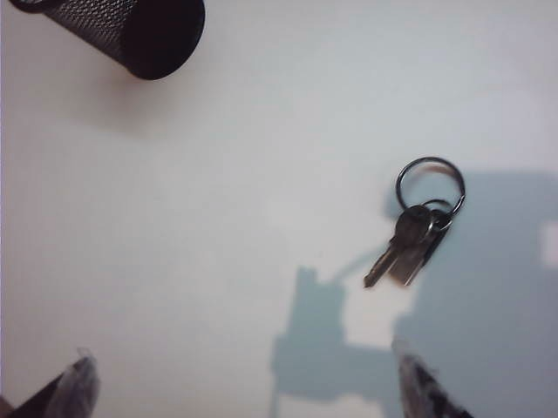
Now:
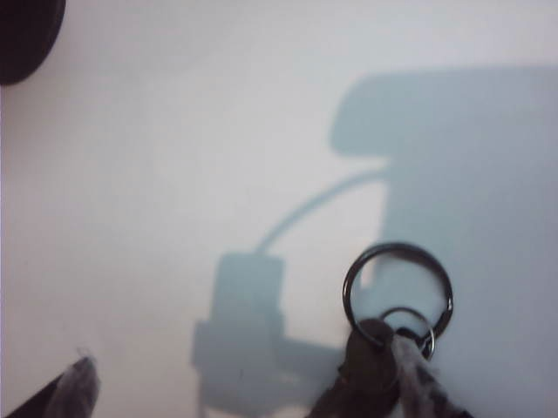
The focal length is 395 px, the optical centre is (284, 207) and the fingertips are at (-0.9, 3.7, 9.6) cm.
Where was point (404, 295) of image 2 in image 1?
[436, 192]
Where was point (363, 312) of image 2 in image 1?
[410, 200]
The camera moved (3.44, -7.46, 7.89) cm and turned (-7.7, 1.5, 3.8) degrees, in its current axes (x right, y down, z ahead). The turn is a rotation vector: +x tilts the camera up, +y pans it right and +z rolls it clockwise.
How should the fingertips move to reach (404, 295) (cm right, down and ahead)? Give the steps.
Match in image 1: (436, 192)
Lens distortion: small
Corrected for the turn = (436, 192) rotated by (7.7, -1.5, -3.8) degrees = (423, 129)
Parallax in y = 129 - 295 = -166 px
Pixels from centre = 129 - 207 = -78 px
Depth = (focal length * move down - pixels from centre * move ahead) / parallax = (395 * (-7.46) - (-78) * 7.89) / (-166) = (-2946.7 - (-615.42)) / (-166) = -2331.28 / (-166) = 14.0 cm
Right of the camera = (x - centre x) * depth / focal length = (404 - 284) * 14.0 / 395 = 4.3 cm
Down from the camera = (y - centre y) * depth / focal length = (295 - 207) * 14.0 / 395 = 3.1 cm
Offset = (right, down, depth) - fingertips = (4.3, 3.1, 14.0) - (-0.9, 3.7, 9.6) = (5.2, -0.6, 4.4) cm
Between the fingers? no
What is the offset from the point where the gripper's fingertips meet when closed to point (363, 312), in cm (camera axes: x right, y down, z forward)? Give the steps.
Match in image 1: (410, 200)
Lens distortion: small
Corrected for the turn = (410, 200) rotated by (7.7, -1.5, -3.8) degrees = (398, 139)
Parallax in y = 139 - 312 = -173 px
Pixels from centre = 139 - 207 = -68 px
Depth = (focal length * move down - pixels from centre * move ahead) / parallax = (395 * (-7.46) - (-68) * 7.89) / (-173) = (-2946.7 - (-536.52)) / (-173) = -2410.18 / (-173) = 13.9 cm
Right of the camera = (x - centre x) * depth / focal length = (363 - 284) * 13.9 / 395 = 2.8 cm
Down from the camera = (y - centre y) * depth / focal length = (312 - 207) * 13.9 / 395 = 3.7 cm
Offset = (right, down, depth) - fingertips = (2.8, 3.7, 13.9) - (-0.9, 3.7, 9.6) = (3.7, 0.0, 4.3) cm
Between the fingers? no
